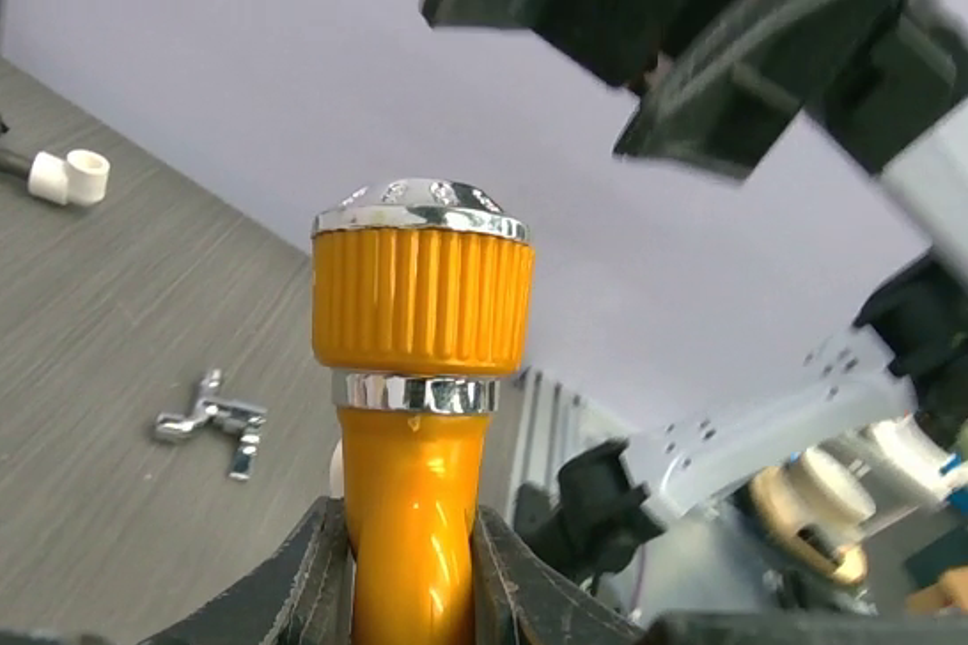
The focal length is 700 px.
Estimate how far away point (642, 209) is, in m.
0.721
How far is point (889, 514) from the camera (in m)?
1.351
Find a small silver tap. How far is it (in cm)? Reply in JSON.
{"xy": [238, 419], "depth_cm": 55.4}
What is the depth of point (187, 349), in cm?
59.6
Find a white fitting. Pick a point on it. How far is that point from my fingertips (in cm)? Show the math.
Where the fingertips would meet: pixel (407, 512), depth ~ 14.9 cm
White fitting: pixel (73, 179), depth ~ 60.0 cm
Forward = object depth - fingertip depth = 60.0 - 14.9 = 45.1 cm
Right of the fingertips ~ -30.1 cm
Down from the fingertips ~ -23.3 cm
Total distance = sqrt(forward**2 + right**2 + down**2) = sqrt(45.1**2 + (-30.1)**2 + (-23.3)**2) = 59.0 cm
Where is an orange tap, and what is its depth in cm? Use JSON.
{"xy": [424, 264], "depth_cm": 10.6}
